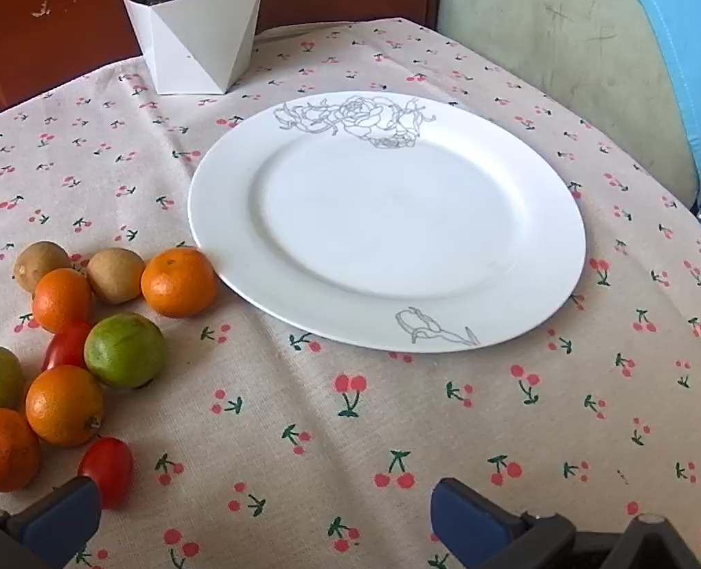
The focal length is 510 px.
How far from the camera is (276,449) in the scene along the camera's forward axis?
0.579 feet

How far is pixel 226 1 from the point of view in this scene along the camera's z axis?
12.06 inches

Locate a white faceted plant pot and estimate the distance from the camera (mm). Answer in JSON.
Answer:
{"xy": [196, 31], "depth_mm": 309}

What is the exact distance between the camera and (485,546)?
96 mm

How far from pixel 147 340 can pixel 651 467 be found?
213 millimetres

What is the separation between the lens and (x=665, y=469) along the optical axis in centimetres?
18.1

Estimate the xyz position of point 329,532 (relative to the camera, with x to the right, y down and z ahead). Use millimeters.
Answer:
(-5, 82, 156)

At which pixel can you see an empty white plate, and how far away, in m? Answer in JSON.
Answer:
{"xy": [386, 219], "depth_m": 0.255}

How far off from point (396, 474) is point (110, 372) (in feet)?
0.363

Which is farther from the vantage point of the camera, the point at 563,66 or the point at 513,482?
the point at 563,66

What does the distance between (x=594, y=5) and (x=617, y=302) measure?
26.3 cm

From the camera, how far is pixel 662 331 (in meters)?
0.227

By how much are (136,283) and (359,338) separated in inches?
3.87

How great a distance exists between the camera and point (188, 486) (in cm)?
16.3

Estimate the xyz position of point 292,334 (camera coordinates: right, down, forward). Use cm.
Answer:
(-2.4, 2.0, 20.9)

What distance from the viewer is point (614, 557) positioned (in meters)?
0.067

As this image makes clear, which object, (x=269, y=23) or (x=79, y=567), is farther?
(x=269, y=23)

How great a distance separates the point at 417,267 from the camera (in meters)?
0.234

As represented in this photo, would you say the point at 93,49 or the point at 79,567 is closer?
the point at 79,567
